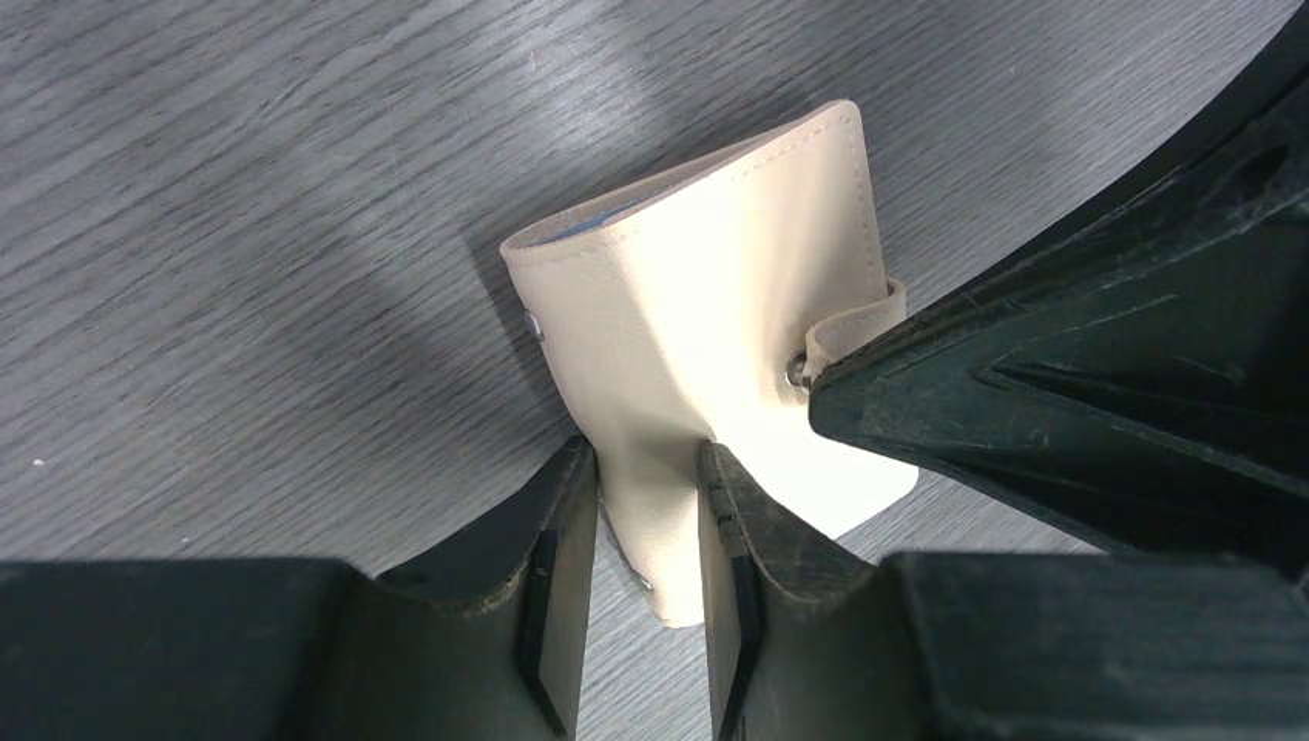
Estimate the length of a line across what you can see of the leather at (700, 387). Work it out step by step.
True size ≈ 7.7 cm
Opposite edges: (587, 434), (904, 305)
Size in the image = √((904 - 587)² + (434 - 305)²) = 342 px
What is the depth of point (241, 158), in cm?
10.6
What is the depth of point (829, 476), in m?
0.164
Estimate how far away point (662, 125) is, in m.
0.132
